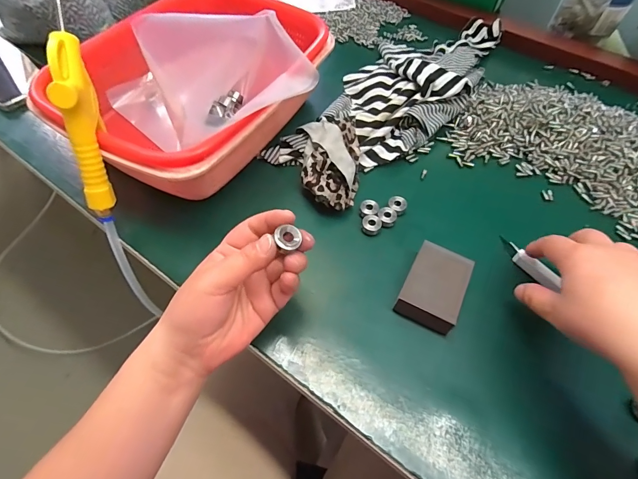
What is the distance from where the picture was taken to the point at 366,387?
11.51 inches

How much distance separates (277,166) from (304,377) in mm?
232

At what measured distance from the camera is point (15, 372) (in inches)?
55.51

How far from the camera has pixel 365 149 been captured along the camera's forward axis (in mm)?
409

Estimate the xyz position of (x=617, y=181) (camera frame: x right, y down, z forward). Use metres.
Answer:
(0.344, -0.067, 0.410)

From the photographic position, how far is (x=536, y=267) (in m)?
0.341

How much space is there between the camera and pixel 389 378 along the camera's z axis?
0.296 m

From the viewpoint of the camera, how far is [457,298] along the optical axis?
1.017ft

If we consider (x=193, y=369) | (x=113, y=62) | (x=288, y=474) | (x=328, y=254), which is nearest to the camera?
(x=193, y=369)

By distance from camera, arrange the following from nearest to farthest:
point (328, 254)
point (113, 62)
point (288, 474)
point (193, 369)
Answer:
1. point (193, 369)
2. point (328, 254)
3. point (113, 62)
4. point (288, 474)

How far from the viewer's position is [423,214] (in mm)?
390

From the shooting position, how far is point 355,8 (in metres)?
0.597

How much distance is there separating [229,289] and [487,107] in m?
0.403

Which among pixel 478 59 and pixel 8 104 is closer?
pixel 8 104

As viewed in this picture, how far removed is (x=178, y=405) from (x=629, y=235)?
45.8 cm

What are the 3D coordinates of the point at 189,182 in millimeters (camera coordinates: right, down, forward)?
(-126, -56, 354)

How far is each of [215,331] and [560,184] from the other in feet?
1.341

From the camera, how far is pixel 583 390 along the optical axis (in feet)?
0.957

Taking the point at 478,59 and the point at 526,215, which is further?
the point at 478,59

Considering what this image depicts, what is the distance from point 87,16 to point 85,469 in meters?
0.547

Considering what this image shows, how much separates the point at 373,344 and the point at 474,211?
0.623 feet

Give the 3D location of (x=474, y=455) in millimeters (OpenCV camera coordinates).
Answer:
(114, 157, 269)
